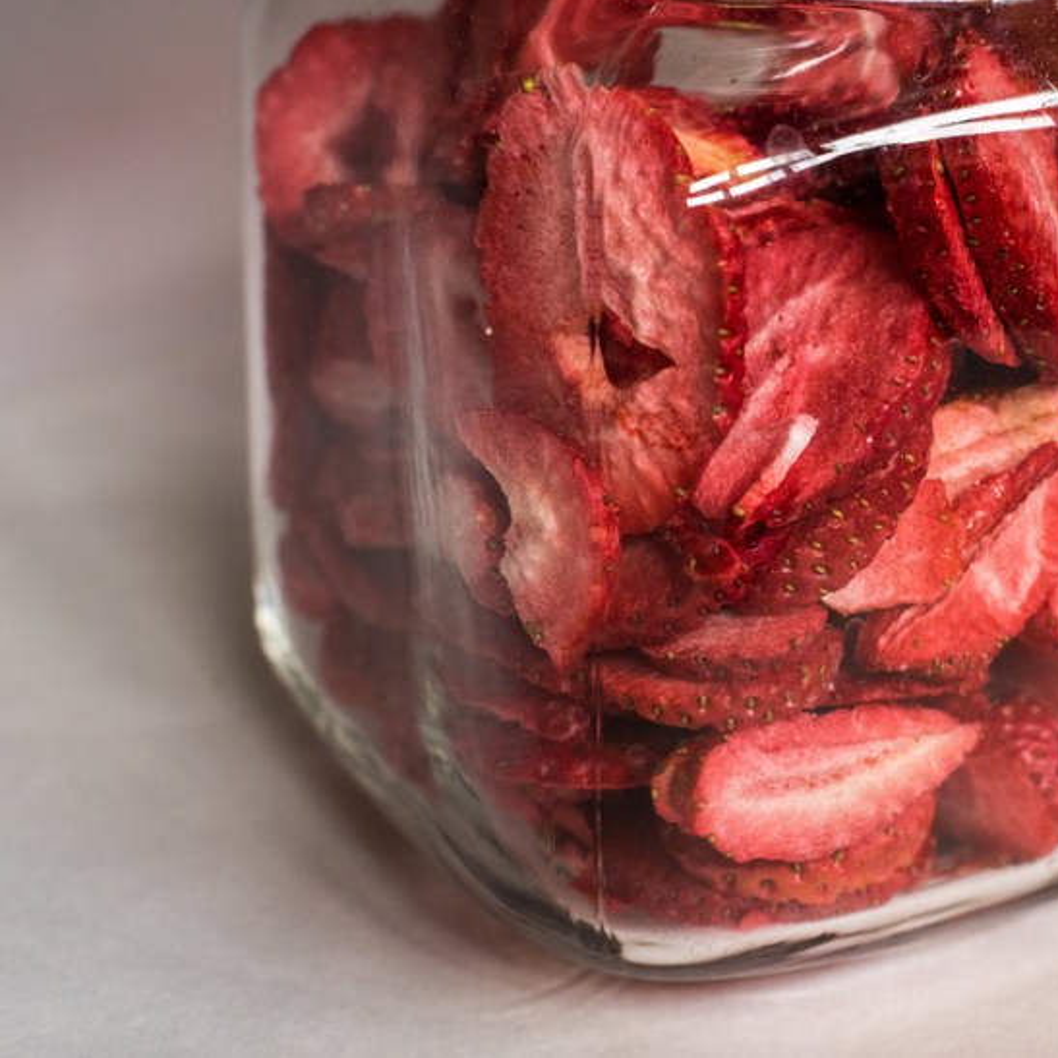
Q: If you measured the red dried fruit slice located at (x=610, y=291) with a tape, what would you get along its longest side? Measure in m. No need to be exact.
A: 0.04m.
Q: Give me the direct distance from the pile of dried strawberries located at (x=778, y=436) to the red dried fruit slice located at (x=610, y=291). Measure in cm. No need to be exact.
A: 2cm.
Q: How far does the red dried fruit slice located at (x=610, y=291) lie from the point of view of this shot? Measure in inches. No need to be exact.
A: 12in.
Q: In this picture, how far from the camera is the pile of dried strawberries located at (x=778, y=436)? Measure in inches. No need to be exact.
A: 12in.
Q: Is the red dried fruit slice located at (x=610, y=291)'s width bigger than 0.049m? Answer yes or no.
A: No.
